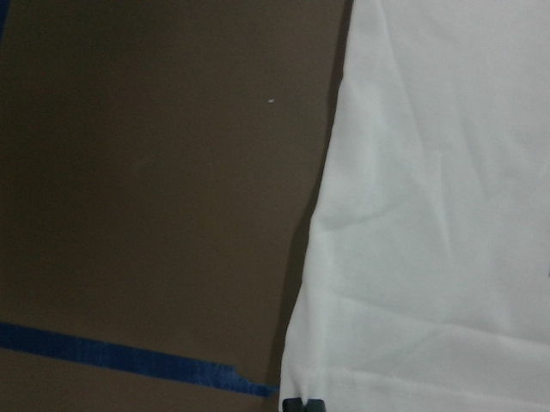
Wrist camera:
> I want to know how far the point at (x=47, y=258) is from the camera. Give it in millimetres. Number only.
151
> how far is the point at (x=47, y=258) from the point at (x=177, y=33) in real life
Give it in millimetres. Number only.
100
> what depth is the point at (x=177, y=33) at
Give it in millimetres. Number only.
155
